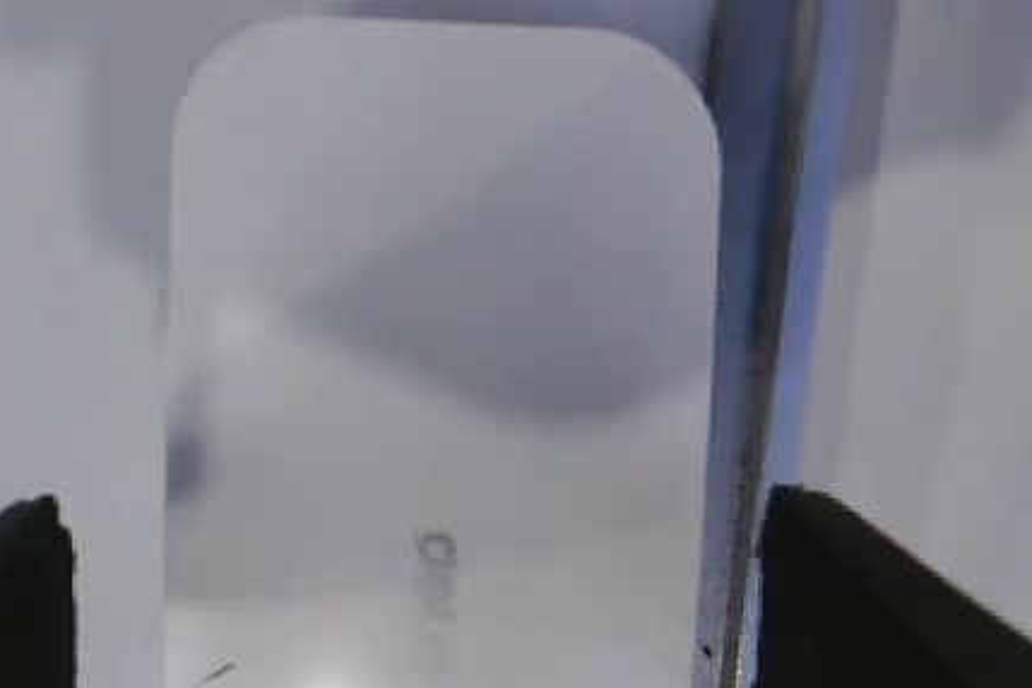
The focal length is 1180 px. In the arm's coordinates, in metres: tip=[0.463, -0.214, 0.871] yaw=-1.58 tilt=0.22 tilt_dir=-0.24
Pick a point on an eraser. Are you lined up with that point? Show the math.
Eraser: pixel (443, 508)
Where the gripper would land: (403, 513)
Error right in the image ≈ 0.005 m
Error up in the image ≈ 0.000 m
Image right, in the arm's axes = (cos(yaw), sin(yaw)) = (cos(-1.58), sin(-1.58)) = (-0.009, -1.000)
Image up, in the arm's axes = (-sin(yaw), cos(yaw)) = (1.000, -0.009)
Move = error right × image right + error up × image up = 0.005 × (-0.009, -1.000) + 0.000 × (1.000, -0.009) = (0.000, -0.005) m
New position = tip + move = (0.463, -0.214) + (0.000, -0.005) = (0.463, -0.219) m
Distance to move = √(0.000² + (-0.005)²) = 0.005 m
Lined up (within 0.02 m)? 0.005 < 0.02, so yes
